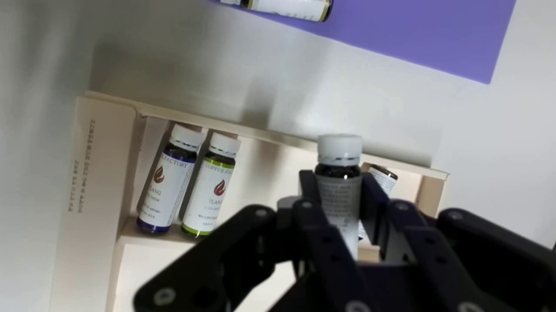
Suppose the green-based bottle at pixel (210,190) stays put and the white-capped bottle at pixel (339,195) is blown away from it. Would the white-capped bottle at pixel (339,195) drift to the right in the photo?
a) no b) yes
b
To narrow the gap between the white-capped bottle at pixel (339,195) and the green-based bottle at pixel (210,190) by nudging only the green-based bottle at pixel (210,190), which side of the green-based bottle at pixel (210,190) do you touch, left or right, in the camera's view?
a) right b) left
b
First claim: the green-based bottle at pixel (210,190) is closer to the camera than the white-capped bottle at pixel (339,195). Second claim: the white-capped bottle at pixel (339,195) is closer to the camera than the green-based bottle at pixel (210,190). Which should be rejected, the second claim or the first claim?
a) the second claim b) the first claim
b
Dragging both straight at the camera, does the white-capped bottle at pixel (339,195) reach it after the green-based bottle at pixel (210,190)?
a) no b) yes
a
